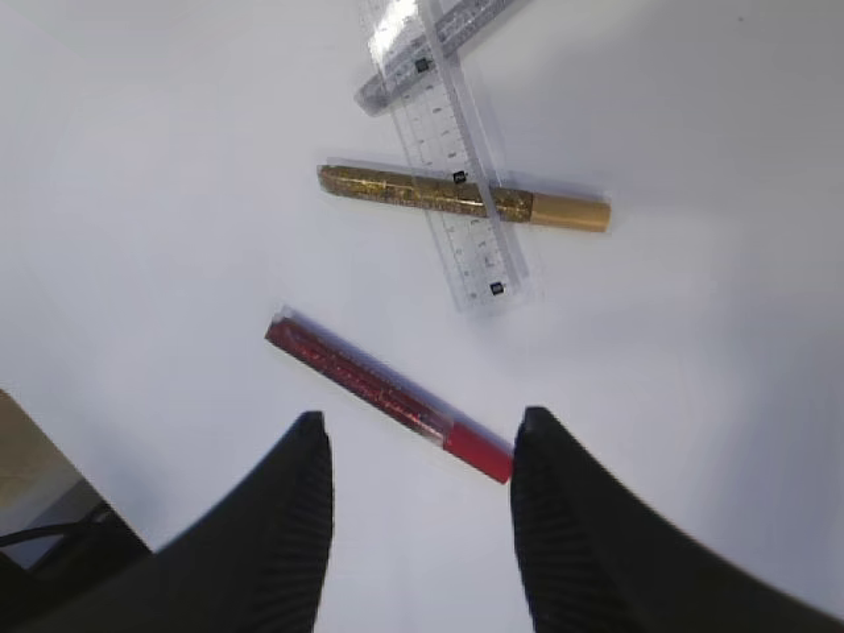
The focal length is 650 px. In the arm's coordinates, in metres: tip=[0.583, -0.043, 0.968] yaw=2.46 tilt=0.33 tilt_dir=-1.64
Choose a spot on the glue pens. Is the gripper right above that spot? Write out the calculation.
Glue pens: pixel (462, 198)
Spot straight below the gripper: (485, 287)
Offset right in the picture: about -0.009 m
Offset up in the picture: about 0.040 m
Picture right, in the arm's axes = (cos(yaw), sin(yaw)) = (cos(2.46), sin(2.46)) = (-0.777, 0.630)
Picture up, in the arm's axes = (-sin(yaw), cos(yaw)) = (-0.630, -0.777)
Move = offset right * picture right + offset up * picture up = -0.009 * (-0.777, 0.630) + 0.040 * (-0.630, -0.777) = (-0.018, -0.037) m
New position = tip + move = (0.583, -0.043) + (-0.018, -0.037) = (0.565, -0.080) m
Length of the move = sqrt((-0.018)^2 + (-0.037)^2) = 0.041 m
Lined up (within 0.02 m)? 0.041 >= 0.02, so no
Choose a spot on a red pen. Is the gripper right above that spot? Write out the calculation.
Red pen: pixel (389, 393)
Spot straight below the gripper: (485, 287)
Offset right in the picture: about -0.042 m
Offset up in the picture: about -0.048 m
Picture right, in the arm's axes = (cos(yaw), sin(yaw)) = (cos(2.46), sin(2.46)) = (-0.777, 0.630)
Picture up, in the arm's axes = (-sin(yaw), cos(yaw)) = (-0.630, -0.777)
Move = offset right * picture right + offset up * picture up = -0.042 * (-0.777, 0.630) + (-0.048) * (-0.630, -0.777) = (0.063, 0.011) m
New position = tip + move = (0.583, -0.043) + (0.063, 0.011) = (0.646, -0.032) m
Length of the move = sqrt(0.063^2 + 0.011^2) = 0.064 m
Lined up (within 0.02 m)? 0.064 >= 0.02, so no
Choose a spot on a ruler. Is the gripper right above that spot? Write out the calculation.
Ruler: pixel (449, 147)
Spot straight below the gripper: (485, 287)
Offset right in the picture: about -0.018 m
Offset up in the picture: about 0.063 m
Picture right, in the arm's axes = (cos(yaw), sin(yaw)) = (cos(2.46), sin(2.46)) = (-0.777, 0.630)
Picture up, in the arm's axes = (-sin(yaw), cos(yaw)) = (-0.630, -0.777)
Move = offset right * picture right + offset up * picture up = -0.018 * (-0.777, 0.630) + 0.063 * (-0.630, -0.777) = (-0.026, -0.060) m
New position = tip + move = (0.583, -0.043) + (-0.026, -0.060) = (0.557, -0.103) m
Length of the move = sqrt((-0.026)^2 + (-0.060)^2) = 0.065 m
Lined up (within 0.02 m)? 0.065 >= 0.02, so no
